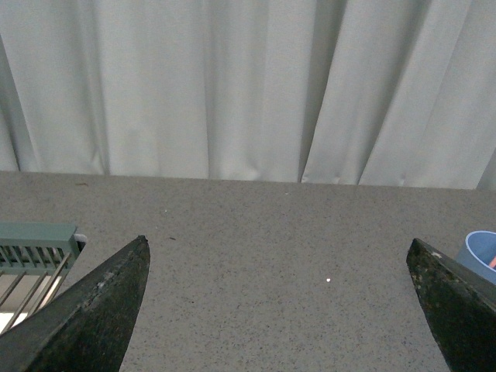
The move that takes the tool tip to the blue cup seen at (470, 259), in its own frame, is 25 centimeters right, 18 centimeters down and 19 centimeters forward.
